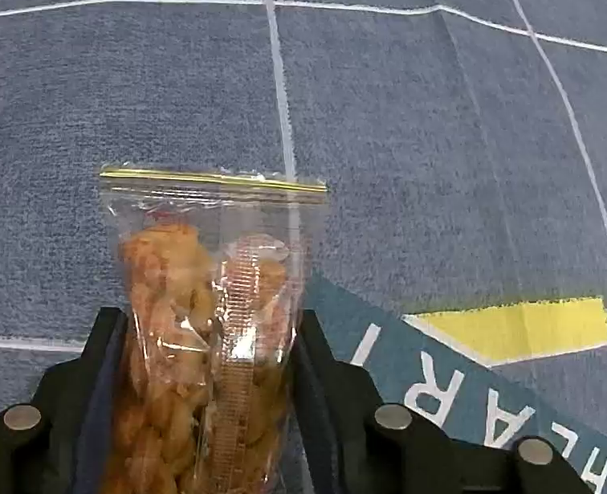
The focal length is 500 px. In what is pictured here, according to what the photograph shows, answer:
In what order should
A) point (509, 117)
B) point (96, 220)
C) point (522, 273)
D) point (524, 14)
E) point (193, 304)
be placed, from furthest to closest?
point (524, 14) → point (509, 117) → point (522, 273) → point (96, 220) → point (193, 304)

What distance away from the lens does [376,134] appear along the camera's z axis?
158mm

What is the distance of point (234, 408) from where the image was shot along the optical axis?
0.327ft

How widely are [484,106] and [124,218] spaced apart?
0.135 meters

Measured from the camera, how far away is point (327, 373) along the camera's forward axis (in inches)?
3.71

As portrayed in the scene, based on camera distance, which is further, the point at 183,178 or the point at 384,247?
the point at 384,247

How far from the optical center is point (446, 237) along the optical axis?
0.491 feet

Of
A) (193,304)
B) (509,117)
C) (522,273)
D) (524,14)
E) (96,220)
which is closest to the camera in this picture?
(193,304)

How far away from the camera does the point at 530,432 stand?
13.2 cm

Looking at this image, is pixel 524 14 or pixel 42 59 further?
pixel 524 14

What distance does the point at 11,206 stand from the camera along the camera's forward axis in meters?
0.126

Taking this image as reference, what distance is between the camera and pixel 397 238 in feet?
0.479

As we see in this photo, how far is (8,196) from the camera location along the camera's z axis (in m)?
0.127

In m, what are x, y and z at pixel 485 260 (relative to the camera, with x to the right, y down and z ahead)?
(0.058, 0.005, 0.150)

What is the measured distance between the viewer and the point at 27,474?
6.3 centimetres

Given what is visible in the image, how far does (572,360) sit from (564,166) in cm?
7.2

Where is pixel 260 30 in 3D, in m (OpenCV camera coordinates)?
(-0.013, -0.077, 0.165)

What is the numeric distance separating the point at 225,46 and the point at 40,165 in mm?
75

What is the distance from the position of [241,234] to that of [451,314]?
69 mm

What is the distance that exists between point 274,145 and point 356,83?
0.130ft

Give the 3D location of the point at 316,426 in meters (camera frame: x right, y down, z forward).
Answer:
(0.003, 0.033, 0.088)

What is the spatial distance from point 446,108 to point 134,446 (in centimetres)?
14.5
